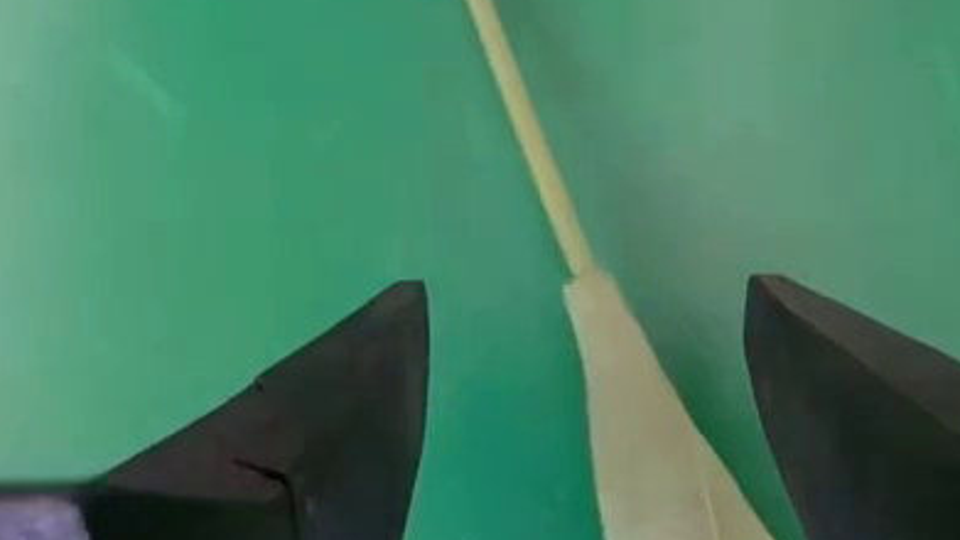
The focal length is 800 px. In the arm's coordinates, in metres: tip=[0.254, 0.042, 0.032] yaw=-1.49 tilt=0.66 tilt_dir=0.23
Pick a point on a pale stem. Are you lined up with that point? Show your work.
Pale stem: at (499, 57)
Where the gripper would land if lowered vertically: (579, 340)
Offset right in the picture ≈ -0.014 m
Offset up in the picture ≈ 0.053 m
Picture right, in the arm's axes = (cos(yaw), sin(yaw)) = (cos(-1.49), sin(-1.49)) = (0.081, -0.997)
Picture up, in the arm's axes = (-sin(yaw), cos(yaw)) = (0.997, 0.081)
Move = offset right * picture right + offset up * picture up = -0.014 * (0.081, -0.997) + 0.053 * (0.997, 0.081) = (0.052, 0.018) m
New position = tip + move = (0.254, 0.042) + (0.052, 0.018) = (0.306, 0.060) m
Length of the move = sqrt(0.052^2 + 0.018^2) = 0.055 m
Lined up (within 0.02 m)? 0.055 >= 0.02, so no
